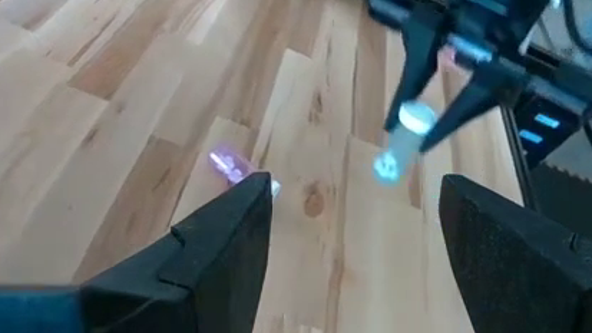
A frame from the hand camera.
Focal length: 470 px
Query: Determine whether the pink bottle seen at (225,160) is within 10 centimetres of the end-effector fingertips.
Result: No.
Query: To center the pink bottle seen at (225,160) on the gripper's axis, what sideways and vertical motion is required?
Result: Left 9.6 centimetres and down 12.0 centimetres.
